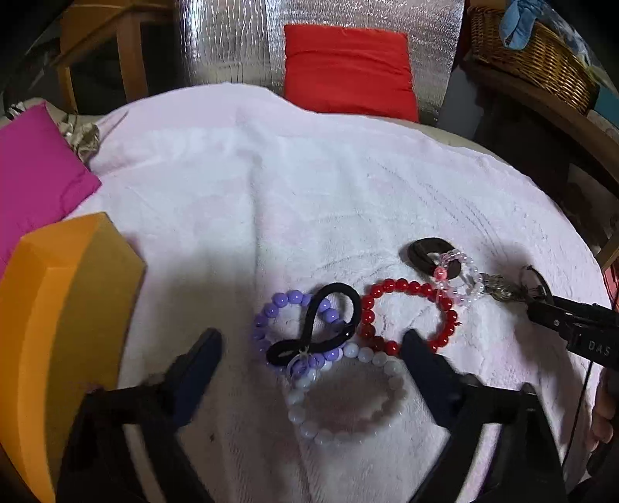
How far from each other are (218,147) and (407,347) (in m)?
0.361

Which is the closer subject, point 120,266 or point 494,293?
point 120,266

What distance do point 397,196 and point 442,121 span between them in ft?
2.819

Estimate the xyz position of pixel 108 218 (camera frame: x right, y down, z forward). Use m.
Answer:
(-0.132, -0.031, 0.112)

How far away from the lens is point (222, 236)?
18.9 cm

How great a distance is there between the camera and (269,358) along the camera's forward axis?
0.117m

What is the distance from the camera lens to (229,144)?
31.6 centimetres

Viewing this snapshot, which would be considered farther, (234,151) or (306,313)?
(234,151)

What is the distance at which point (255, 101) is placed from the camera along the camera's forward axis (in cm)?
35.7

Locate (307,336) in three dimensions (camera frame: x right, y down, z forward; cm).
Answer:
(-0.1, 4.1, 13.3)

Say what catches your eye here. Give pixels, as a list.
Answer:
- orange box [57, 328]
- dark ring [426, 251]
- red bead bracelet [406, 309]
- clear bead bracelet [460, 274]
- white bead bracelet [347, 402]
- wicker basket [534, 57]

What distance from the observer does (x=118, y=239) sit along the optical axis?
0.406 ft

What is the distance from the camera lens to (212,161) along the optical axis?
284mm

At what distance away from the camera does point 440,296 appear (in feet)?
0.473

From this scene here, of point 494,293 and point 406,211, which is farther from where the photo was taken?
point 406,211

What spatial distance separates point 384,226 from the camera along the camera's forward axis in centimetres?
19.8

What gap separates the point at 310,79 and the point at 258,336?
25.94 inches

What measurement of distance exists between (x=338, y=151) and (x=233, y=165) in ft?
0.454
